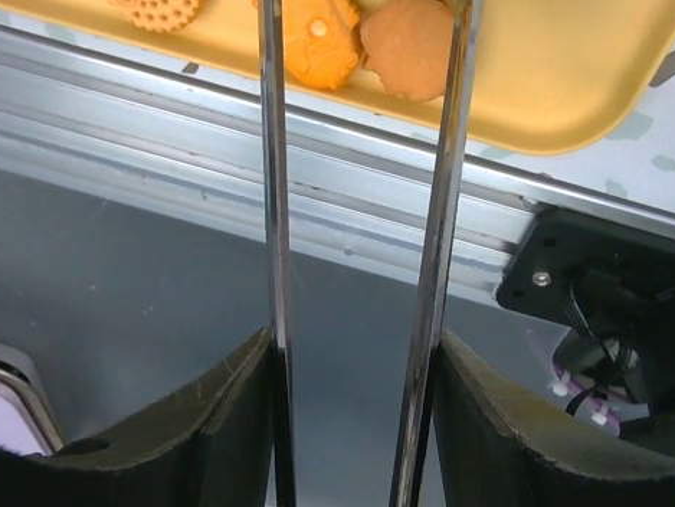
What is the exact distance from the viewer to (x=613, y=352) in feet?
1.023

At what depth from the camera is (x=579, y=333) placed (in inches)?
12.47

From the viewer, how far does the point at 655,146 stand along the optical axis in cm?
24.0

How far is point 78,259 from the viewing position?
0.379m

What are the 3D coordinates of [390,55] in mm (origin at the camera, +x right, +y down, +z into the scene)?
(21, -76, 221)

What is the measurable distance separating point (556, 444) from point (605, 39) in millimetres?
189

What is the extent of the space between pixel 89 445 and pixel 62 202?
12.05 inches

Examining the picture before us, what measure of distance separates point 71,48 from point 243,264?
5.68 inches

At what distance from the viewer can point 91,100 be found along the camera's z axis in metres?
0.290

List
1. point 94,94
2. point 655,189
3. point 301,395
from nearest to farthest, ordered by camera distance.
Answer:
point 655,189
point 94,94
point 301,395

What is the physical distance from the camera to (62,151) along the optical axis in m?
0.317

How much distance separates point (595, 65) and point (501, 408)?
0.588ft

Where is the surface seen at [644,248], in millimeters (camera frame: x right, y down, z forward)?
(148, -2, 267)

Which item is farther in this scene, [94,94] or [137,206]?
[137,206]

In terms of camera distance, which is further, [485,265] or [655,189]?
[485,265]

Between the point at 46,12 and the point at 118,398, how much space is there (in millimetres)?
357

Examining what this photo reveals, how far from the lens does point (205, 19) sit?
242 mm

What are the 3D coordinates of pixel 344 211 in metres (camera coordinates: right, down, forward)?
(0.004, -0.022, 0.302)

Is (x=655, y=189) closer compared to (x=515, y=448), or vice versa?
(x=515, y=448)

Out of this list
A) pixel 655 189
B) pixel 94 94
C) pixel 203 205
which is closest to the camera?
pixel 655 189

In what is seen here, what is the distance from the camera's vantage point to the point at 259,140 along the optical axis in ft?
0.930

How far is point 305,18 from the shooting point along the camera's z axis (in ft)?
0.718

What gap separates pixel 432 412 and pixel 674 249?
0.194 m
